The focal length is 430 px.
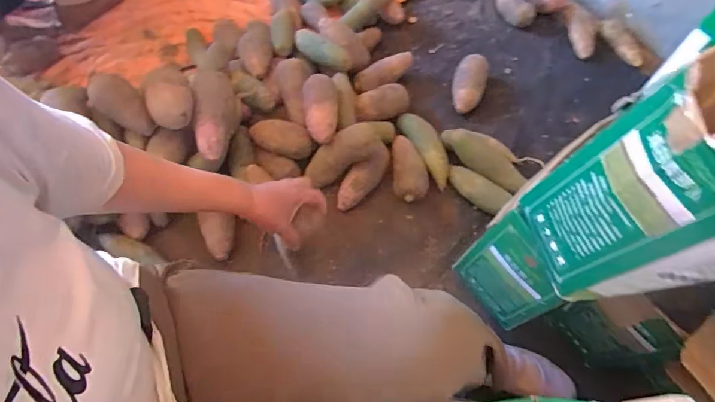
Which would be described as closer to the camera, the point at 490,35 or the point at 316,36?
the point at 316,36

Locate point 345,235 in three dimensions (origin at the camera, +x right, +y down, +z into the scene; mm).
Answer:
(-26, 74, 898)

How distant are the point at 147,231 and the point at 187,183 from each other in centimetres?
40.5

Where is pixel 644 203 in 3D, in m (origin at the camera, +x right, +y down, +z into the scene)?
(0.256, 0.002, 0.381)

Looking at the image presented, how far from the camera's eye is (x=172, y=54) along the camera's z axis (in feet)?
3.496

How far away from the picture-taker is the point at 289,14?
1047 mm

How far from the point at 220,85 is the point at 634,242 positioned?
0.709 metres

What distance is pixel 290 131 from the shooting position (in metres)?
0.864

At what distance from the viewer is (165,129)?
0.788 m

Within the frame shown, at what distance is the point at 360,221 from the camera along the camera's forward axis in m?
0.910

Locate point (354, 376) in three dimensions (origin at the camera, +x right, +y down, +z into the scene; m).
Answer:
(-0.003, 0.161, 0.392)

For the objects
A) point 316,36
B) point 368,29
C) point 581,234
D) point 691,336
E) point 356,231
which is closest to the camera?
point 581,234

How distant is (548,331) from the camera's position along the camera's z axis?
0.784 m

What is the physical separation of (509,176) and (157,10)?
0.989 meters

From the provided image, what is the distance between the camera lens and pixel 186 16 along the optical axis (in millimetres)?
1140

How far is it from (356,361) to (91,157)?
28.3 centimetres

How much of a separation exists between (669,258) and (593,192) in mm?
87

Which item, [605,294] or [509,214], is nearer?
[605,294]

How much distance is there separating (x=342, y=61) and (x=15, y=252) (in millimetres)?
813

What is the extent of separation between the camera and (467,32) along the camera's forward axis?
1.172 metres

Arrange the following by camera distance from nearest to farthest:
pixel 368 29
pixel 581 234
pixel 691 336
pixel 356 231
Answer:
1. pixel 581 234
2. pixel 691 336
3. pixel 356 231
4. pixel 368 29

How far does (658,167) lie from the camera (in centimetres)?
35.4

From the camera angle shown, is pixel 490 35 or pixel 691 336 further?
pixel 490 35
